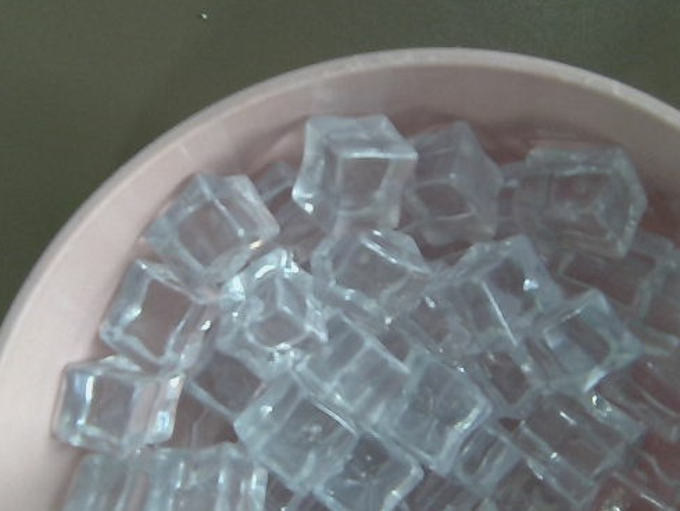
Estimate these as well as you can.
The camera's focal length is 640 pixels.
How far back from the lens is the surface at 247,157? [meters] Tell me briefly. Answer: 0.161 m from the camera.
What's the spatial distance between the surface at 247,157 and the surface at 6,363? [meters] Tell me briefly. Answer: Just about 0.073 m.
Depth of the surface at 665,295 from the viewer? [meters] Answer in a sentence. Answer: It's 0.167 m away.
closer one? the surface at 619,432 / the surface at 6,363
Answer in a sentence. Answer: The surface at 6,363 is closer to the camera.
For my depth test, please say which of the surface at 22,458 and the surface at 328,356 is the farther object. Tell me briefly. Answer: the surface at 328,356
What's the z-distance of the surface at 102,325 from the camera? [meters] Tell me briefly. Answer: Somewhere near 0.171 m.
